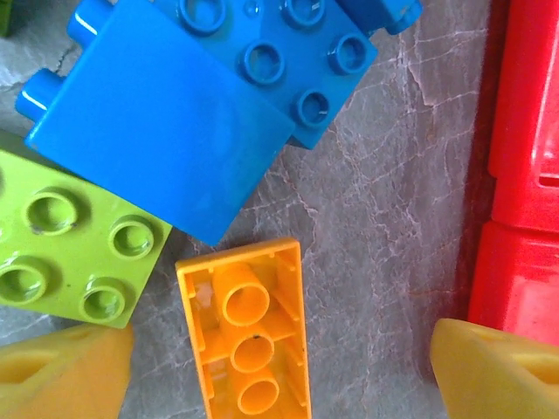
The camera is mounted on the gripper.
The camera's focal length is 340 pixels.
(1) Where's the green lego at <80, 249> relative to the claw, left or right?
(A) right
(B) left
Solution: B
